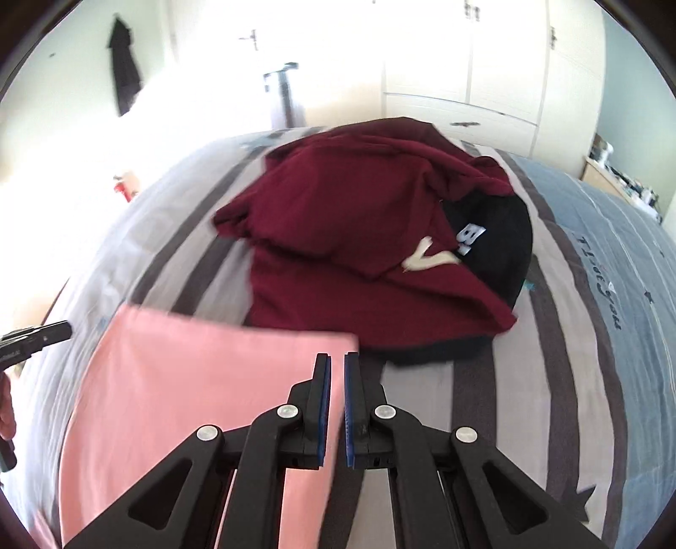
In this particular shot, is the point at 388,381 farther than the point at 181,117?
No

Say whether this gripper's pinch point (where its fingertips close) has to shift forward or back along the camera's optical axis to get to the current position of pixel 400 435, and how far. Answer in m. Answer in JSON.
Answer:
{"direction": "back", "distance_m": 0.063}

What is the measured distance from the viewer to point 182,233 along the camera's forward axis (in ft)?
1.160

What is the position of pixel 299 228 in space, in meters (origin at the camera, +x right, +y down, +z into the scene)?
(-0.035, -0.059, 0.230)

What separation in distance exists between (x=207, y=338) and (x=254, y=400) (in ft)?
0.276

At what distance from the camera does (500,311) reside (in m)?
0.188

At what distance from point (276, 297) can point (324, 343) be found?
56mm

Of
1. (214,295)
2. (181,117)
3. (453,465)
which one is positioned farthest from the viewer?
(181,117)

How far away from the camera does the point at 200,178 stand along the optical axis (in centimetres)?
48.1

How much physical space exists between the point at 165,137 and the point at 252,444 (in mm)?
2413

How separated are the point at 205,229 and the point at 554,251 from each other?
520 mm

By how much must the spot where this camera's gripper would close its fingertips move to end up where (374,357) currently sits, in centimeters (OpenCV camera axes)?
(2.9, 1.5, 7.9)

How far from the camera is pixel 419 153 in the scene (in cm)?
24.5

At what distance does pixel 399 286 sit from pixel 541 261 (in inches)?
8.78

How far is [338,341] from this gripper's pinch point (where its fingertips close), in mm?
85

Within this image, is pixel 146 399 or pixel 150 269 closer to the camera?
pixel 146 399

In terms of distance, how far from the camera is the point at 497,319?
181 mm

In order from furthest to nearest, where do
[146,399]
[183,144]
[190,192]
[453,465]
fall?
[183,144] > [190,192] > [146,399] > [453,465]

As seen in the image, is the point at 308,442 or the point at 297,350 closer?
the point at 308,442

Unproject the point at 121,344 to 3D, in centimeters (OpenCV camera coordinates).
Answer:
(-25.5, 6.0, 22.4)

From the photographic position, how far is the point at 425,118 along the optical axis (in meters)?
0.957

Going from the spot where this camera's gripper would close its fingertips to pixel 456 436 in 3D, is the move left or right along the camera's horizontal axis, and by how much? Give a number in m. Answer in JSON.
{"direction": "right", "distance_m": 0.034}

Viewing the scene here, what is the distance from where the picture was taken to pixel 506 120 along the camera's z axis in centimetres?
82.8

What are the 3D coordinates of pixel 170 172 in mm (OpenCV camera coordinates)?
(-466, -338, 557)

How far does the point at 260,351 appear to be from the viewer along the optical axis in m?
0.215

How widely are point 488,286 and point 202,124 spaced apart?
2149mm

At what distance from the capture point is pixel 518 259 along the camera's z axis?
218 mm
